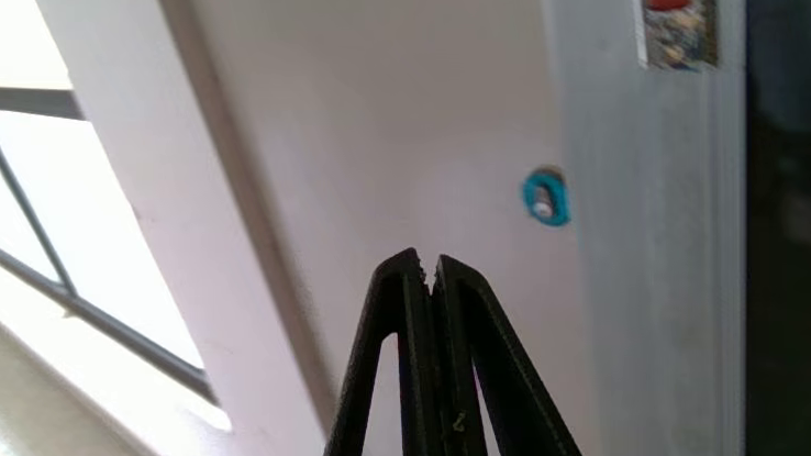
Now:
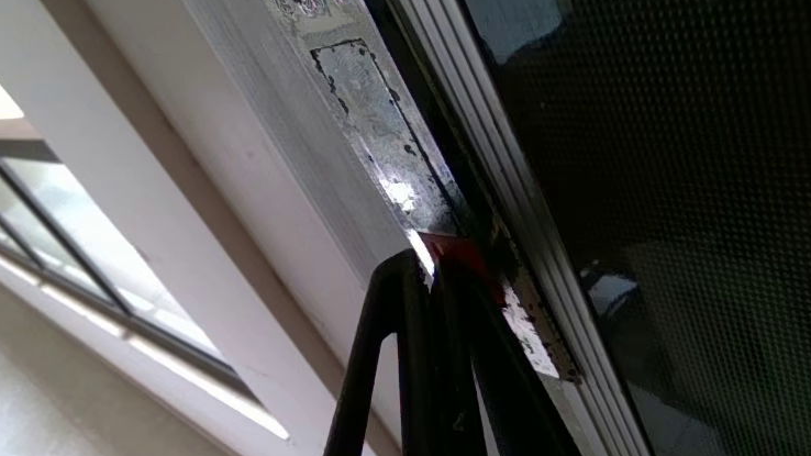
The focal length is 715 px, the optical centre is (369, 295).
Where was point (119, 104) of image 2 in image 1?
[177, 54]
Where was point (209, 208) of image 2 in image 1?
[231, 166]
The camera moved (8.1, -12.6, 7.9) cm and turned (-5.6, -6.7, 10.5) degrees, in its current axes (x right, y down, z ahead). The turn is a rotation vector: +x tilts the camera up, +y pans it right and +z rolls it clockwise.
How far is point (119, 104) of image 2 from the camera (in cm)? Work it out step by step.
Match in image 1: (177, 54)
Lens distortion: small
Corrected for the turn = (177, 54) rotated by (5.6, 6.7, -10.5) degrees = (212, 14)
Parallax in x = 212 − 119 = 93 px
Pixels from centre = 212 − 369 = -157 px
Depth = (focal length × move right − pixels from centre × move ahead) ÷ parallax = (715 × 8.1 − (-157) × 7.9) ÷ 93 = (5791.5 − (-1240.3)) ÷ 93 = 7031.8 ÷ 93 = 75.6 cm
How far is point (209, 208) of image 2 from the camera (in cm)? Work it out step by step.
Match in image 1: (231, 166)
Lens distortion: small
Corrected for the turn = (231, 166) rotated by (5.6, 6.7, -10.5) degrees = (286, 116)
Parallax in y = 116 − 208 = -92 px
Pixels from centre = 116 − 295 = -179 px
Depth = (focal length × move down − pixels from centre × move ahead) ÷ parallax = (715 × (-12.6) − (-179) × 7.9) ÷ (-92) = (-9009 − (-1414.1)) ÷ (-92) = -7594.9 ÷ (-92) = 82.6 cm
